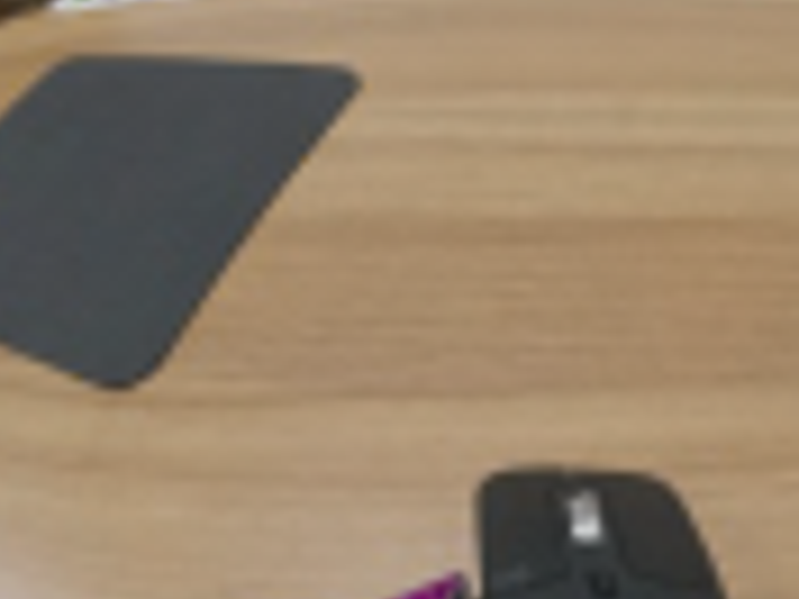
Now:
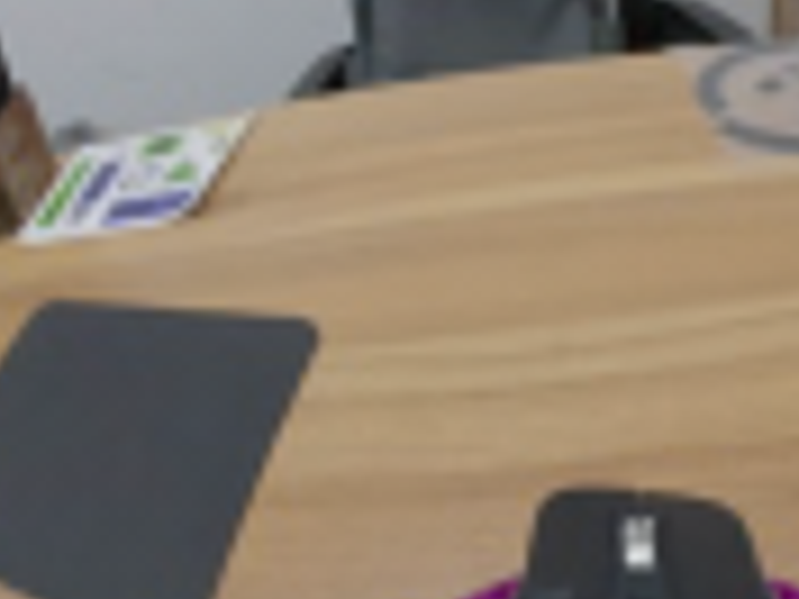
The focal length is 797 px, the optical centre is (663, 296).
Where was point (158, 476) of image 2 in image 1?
[151, 208]
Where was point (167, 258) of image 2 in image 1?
[204, 20]
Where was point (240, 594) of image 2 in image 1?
[215, 328]
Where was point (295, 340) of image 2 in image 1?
[331, 86]
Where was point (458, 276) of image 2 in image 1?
[520, 44]
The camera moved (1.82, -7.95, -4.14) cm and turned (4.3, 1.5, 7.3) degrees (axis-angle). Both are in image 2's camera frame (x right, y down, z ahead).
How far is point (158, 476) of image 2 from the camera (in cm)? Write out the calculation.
Match in image 1: (151, 208)
Lens distortion: too large to triangulate
Depth: about 34.1 cm
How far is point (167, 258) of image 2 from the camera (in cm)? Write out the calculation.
Match in image 1: (204, 20)
Lens distortion: too large to triangulate
Depth: about 46.9 cm
